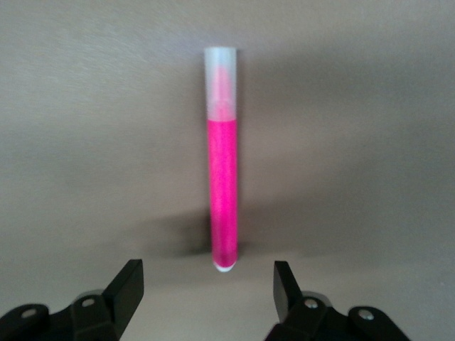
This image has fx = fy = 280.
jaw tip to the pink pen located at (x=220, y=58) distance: 119mm
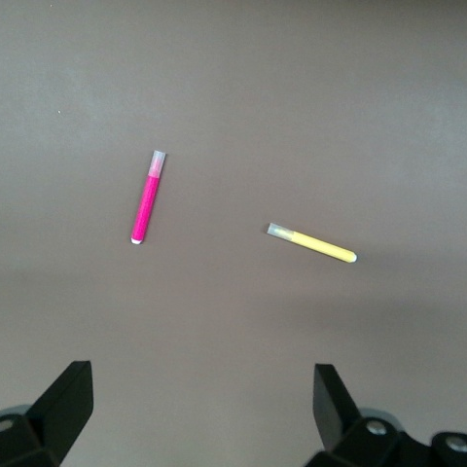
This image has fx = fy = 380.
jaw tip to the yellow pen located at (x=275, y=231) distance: 382mm
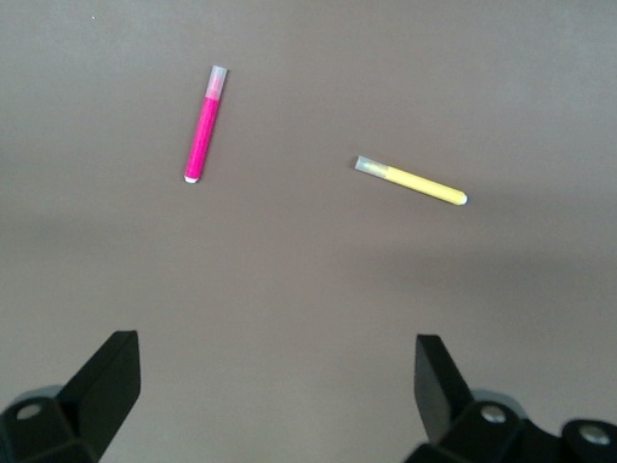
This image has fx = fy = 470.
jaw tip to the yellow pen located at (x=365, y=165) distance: 379mm
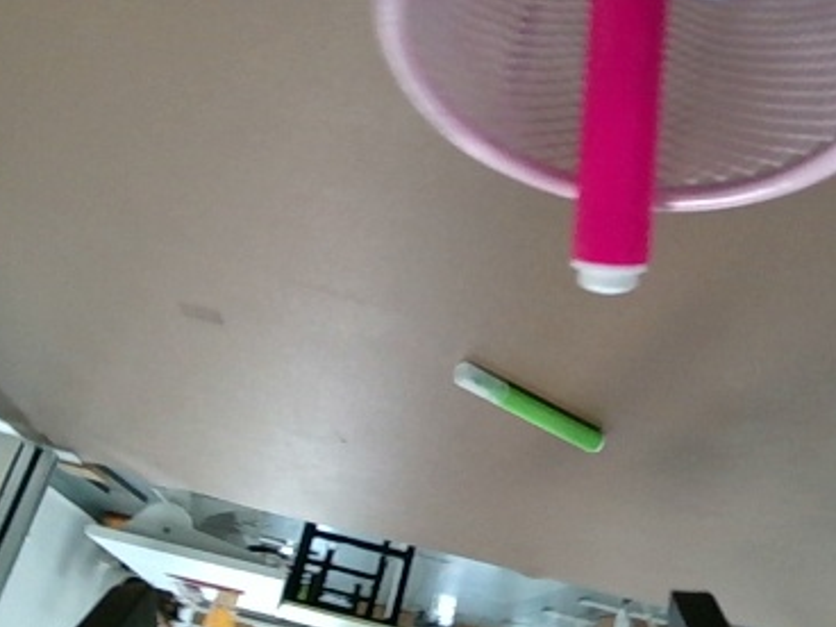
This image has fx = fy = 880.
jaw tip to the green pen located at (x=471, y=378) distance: 390mm
